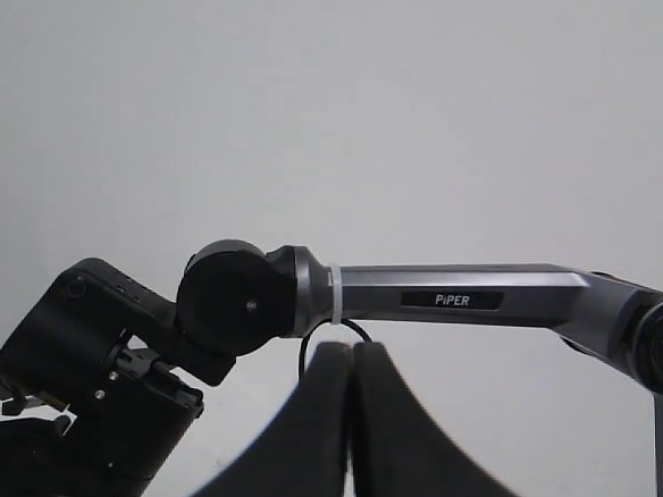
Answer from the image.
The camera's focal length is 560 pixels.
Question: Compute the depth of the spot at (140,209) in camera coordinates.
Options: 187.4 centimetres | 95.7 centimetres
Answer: 95.7 centimetres

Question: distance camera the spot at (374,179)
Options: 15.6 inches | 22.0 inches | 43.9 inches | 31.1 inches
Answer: 31.1 inches

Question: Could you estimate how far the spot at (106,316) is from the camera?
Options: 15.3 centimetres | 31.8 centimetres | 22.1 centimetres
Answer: 31.8 centimetres

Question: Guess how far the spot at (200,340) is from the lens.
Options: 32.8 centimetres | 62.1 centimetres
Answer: 32.8 centimetres

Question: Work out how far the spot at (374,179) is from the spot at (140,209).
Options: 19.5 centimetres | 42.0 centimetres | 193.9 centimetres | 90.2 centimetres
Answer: 42.0 centimetres

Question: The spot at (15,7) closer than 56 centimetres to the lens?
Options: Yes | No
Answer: No

